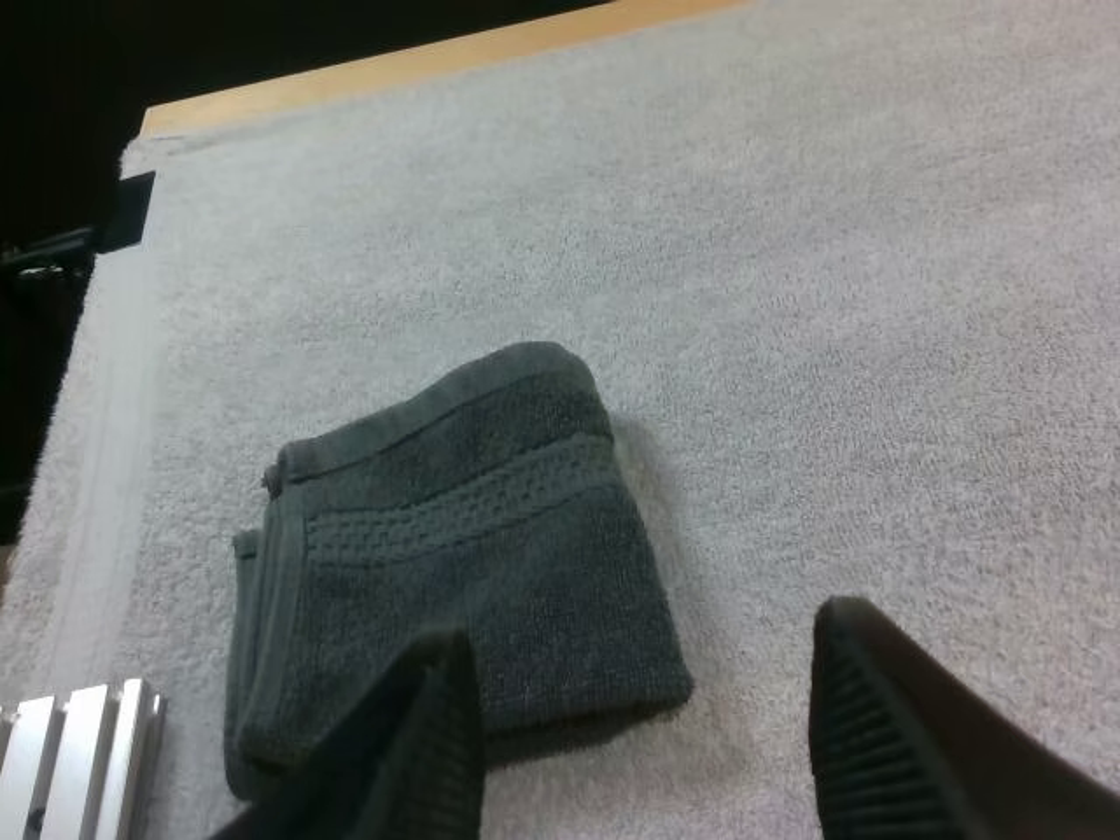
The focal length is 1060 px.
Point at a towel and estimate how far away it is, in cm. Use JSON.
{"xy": [473, 506], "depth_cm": 36.0}
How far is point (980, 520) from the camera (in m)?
0.36
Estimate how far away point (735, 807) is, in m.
0.30
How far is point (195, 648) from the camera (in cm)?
38.0
